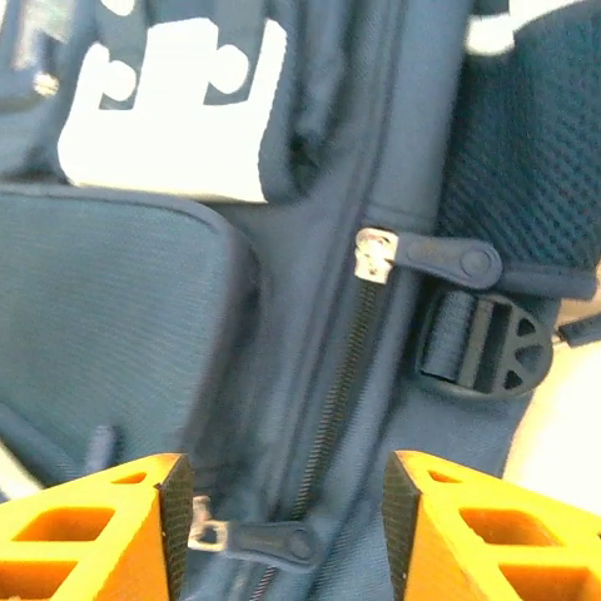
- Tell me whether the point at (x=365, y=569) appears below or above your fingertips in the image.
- Below.
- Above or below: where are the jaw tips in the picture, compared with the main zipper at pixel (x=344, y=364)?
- Below.
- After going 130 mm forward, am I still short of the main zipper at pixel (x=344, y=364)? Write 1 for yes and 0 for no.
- 0
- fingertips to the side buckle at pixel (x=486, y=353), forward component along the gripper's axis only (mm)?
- 49 mm.
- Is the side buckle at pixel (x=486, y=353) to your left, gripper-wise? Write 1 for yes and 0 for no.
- 0
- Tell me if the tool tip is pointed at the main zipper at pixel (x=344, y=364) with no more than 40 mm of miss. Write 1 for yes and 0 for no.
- 1
